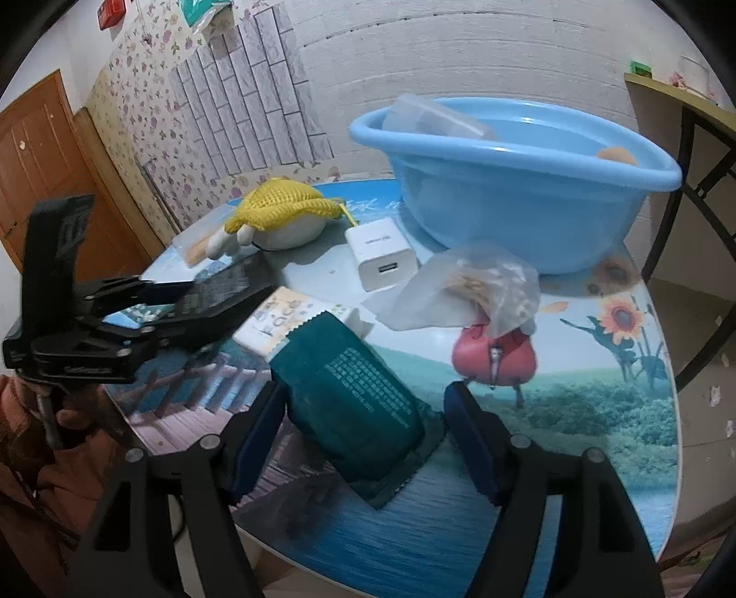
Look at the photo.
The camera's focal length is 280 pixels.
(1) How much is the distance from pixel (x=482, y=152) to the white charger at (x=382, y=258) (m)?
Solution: 0.093
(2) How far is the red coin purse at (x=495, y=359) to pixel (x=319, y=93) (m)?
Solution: 0.866
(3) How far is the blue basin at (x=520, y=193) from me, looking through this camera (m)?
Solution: 0.107
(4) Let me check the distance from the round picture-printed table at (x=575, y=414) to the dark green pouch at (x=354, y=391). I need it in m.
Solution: 0.105
